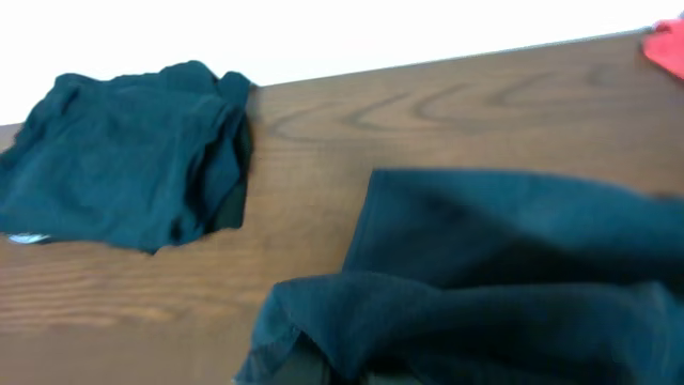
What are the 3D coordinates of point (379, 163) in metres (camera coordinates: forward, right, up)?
(0.435, 0.043, 0.038)

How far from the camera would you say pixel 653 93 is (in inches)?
17.33

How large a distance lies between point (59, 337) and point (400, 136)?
0.445m

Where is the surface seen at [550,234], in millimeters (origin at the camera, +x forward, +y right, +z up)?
(336, 200, -40)

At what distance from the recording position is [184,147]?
35.3 centimetres

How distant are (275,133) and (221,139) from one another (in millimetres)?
99

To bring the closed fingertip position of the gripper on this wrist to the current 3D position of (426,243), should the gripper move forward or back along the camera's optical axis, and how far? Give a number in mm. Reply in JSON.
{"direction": "forward", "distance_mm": 259}

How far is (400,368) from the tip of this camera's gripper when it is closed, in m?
0.039

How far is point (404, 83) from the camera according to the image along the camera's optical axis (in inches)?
20.03

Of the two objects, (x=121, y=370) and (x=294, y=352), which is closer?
(x=294, y=352)

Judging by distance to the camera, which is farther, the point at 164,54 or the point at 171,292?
the point at 164,54

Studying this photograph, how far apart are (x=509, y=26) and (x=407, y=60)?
14.8cm

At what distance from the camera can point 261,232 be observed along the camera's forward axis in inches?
15.77

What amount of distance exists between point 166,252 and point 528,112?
0.481m

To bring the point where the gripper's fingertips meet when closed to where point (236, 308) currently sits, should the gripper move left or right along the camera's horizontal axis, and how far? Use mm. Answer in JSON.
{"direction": "left", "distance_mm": 110}

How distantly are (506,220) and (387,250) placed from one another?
0.124m

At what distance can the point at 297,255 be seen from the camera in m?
0.379

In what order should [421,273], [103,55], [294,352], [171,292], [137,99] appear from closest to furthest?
1. [294,352]
2. [421,273]
3. [171,292]
4. [137,99]
5. [103,55]

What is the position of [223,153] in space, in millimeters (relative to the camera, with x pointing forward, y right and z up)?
(396, -139, 45)

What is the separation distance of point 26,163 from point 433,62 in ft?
1.741

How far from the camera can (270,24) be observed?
466mm

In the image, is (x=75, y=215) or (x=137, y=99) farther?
(x=137, y=99)

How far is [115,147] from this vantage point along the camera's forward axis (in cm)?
37.1

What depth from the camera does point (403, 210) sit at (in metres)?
0.386

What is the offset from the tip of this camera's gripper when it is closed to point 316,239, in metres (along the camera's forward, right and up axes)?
(0.292, -0.031, -0.017)

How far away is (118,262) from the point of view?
15.79 inches

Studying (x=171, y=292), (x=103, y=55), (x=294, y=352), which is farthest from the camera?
(x=103, y=55)
